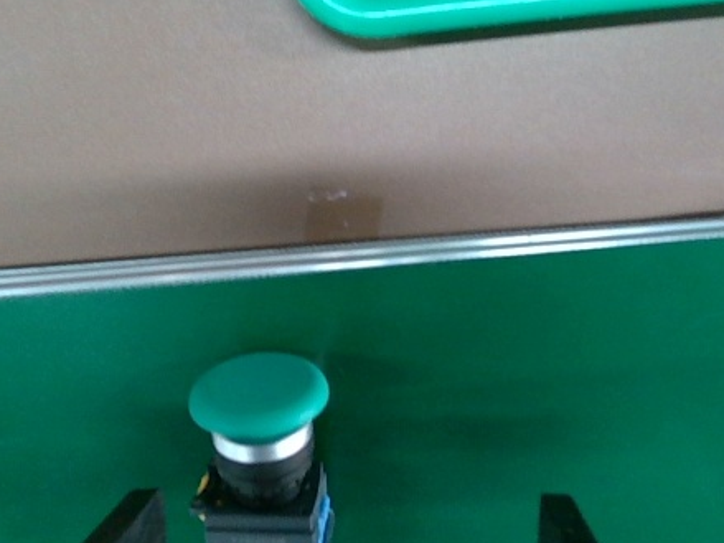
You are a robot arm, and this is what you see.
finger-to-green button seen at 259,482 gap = 0.03 m
